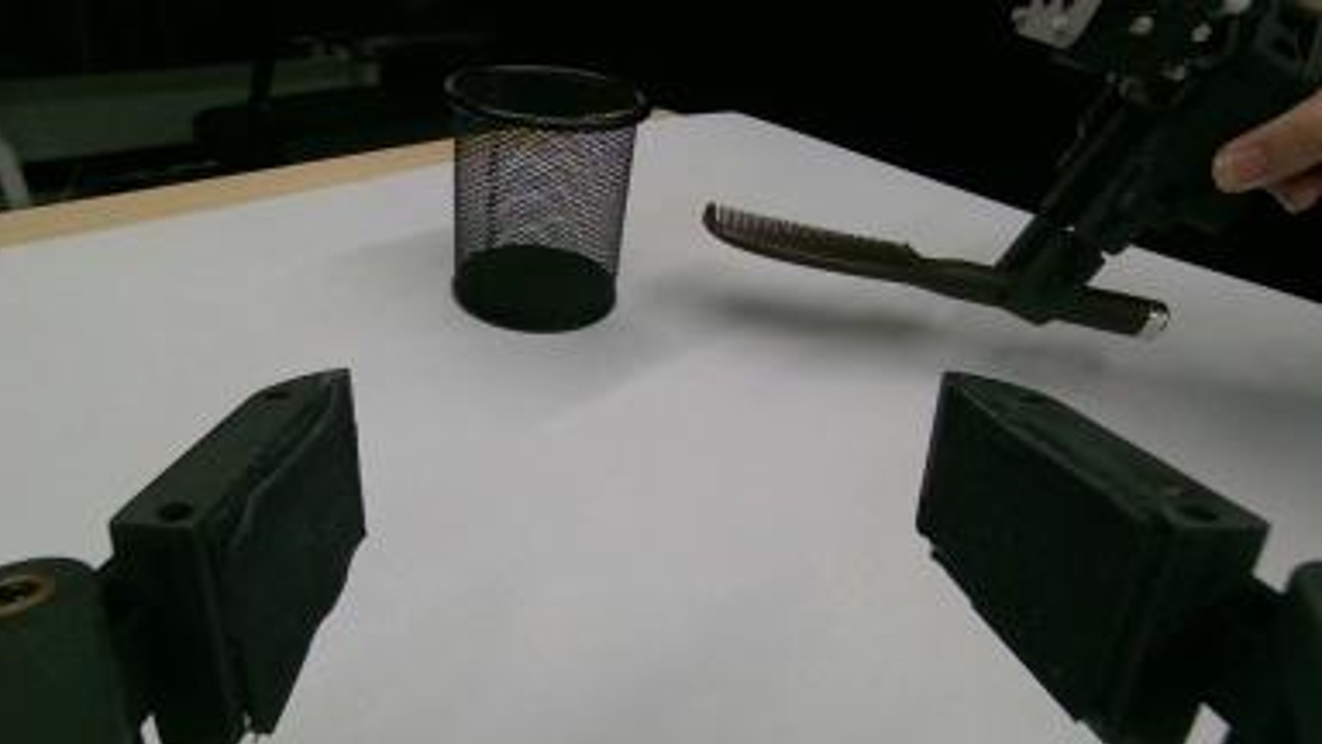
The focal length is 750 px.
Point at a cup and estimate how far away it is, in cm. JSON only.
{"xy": [518, 118], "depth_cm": 29.0}
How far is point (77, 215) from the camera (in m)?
0.439
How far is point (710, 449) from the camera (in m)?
0.296
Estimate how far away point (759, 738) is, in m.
0.198
